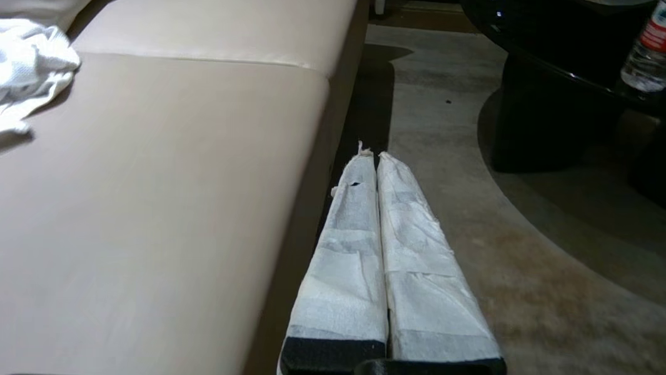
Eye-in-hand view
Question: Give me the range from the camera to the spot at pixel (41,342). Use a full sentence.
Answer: Looking through the camera, the spot at pixel (41,342) is about 304 millimetres away.

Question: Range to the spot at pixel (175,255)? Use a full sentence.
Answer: The camera is separated from the spot at pixel (175,255) by 368 millimetres.

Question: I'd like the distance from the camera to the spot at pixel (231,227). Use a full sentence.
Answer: Relative to the camera, the spot at pixel (231,227) sits at a depth of 397 millimetres.

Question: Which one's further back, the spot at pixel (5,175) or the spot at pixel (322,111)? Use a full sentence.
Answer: Between the spot at pixel (5,175) and the spot at pixel (322,111), the object deeper in the scene is the spot at pixel (322,111).

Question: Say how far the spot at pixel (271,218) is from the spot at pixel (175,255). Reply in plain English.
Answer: Straight-line distance, the spot at pixel (271,218) to the spot at pixel (175,255): 98 millimetres.

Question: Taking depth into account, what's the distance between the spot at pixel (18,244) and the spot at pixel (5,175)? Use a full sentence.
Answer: The distance of the spot at pixel (18,244) from the spot at pixel (5,175) is about 115 millimetres.

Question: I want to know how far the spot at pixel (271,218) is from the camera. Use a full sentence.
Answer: In camera coordinates, the spot at pixel (271,218) has a depth of 413 millimetres.

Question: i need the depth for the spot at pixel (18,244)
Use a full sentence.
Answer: The distance between the lens and the spot at pixel (18,244) is 372 millimetres.

